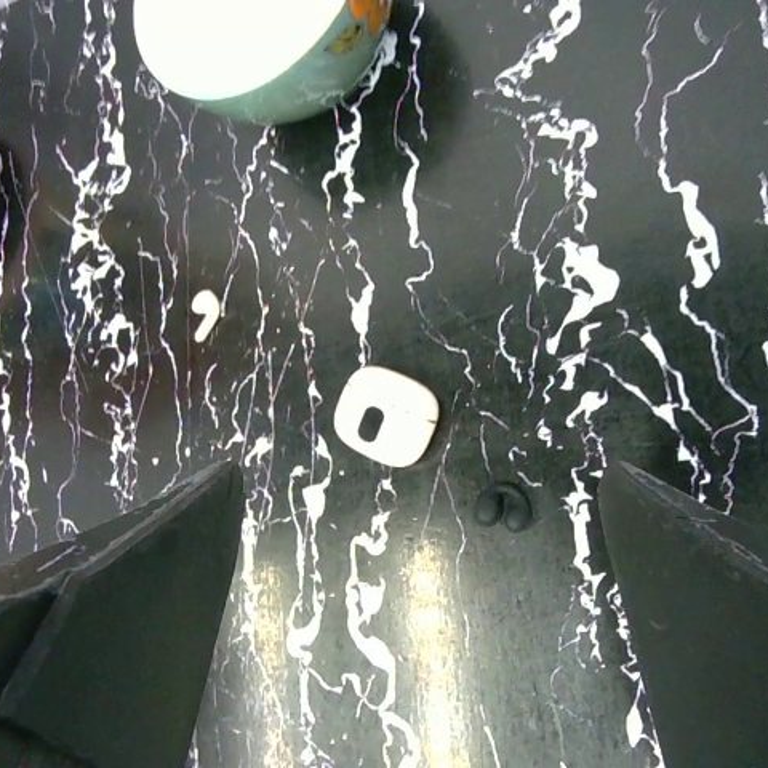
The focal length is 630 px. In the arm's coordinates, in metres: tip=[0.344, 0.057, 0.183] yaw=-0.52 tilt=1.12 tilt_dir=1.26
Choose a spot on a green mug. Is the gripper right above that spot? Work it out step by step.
Green mug: at (266, 63)
Spot straight below the gripper: (559, 495)
Offset right in the image ≈ -0.118 m
Offset up in the image ≈ 0.214 m
Image right, in the arm's axes = (cos(yaw), sin(yaw)) = (cos(-0.52), sin(-0.52)) = (0.868, -0.497)
Image up, in the arm's axes = (-sin(yaw), cos(yaw)) = (0.497, 0.868)
Move = offset right · image right + offset up · image up = -0.118 · (0.868, -0.497) + 0.214 · (0.497, 0.868) = (0.004, 0.244) m
Target = tip + move = (0.344, 0.057) + (0.004, 0.244) = (0.348, 0.301) m
Length of the move = √(0.004² + 0.244²) = 0.244 m
Lined up (within 0.02 m)? 0.244 ≥ 0.02, so no
